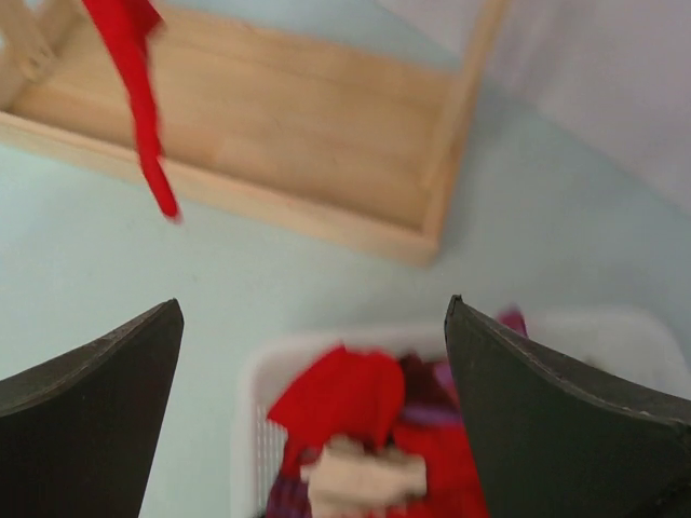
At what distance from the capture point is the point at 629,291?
50.9 cm

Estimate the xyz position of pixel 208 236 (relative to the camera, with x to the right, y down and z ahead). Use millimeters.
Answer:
(-152, -25, 509)

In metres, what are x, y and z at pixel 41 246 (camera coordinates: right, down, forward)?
(-0.337, -0.014, 0.493)

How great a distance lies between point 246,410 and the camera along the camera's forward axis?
341 millimetres

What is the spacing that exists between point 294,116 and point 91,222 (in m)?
0.270

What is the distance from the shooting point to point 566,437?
0.263 ft

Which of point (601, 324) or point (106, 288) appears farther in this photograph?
point (106, 288)

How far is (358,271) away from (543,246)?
0.678 feet

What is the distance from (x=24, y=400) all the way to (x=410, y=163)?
517mm

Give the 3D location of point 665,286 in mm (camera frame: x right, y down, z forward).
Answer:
(340, 29, 513)

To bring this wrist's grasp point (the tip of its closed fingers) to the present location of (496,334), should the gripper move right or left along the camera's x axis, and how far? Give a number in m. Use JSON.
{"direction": "right", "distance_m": 0.047}

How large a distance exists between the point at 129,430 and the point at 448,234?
0.457 meters

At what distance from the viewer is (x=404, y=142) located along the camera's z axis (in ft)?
1.848

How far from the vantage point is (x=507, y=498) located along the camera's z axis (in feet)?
0.341

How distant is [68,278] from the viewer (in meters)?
0.481

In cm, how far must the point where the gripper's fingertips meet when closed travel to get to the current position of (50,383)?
8.1

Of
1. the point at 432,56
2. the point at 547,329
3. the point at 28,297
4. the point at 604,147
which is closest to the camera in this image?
the point at 547,329

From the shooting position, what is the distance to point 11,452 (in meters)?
0.063

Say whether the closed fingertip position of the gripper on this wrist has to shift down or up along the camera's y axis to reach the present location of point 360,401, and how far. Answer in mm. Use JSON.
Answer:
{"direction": "down", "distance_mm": 80}

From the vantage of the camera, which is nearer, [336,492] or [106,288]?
[336,492]

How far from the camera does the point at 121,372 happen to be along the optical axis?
0.099 metres

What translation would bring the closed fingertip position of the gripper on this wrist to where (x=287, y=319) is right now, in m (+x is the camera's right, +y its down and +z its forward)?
(-0.049, 0.046, 0.327)

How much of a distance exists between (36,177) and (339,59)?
392 millimetres

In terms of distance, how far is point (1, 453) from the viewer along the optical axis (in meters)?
0.061

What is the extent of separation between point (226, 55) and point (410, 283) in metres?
0.388

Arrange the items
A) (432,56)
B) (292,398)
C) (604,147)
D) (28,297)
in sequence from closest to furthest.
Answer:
(292,398)
(28,297)
(604,147)
(432,56)

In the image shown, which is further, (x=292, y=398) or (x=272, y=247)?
(x=272, y=247)
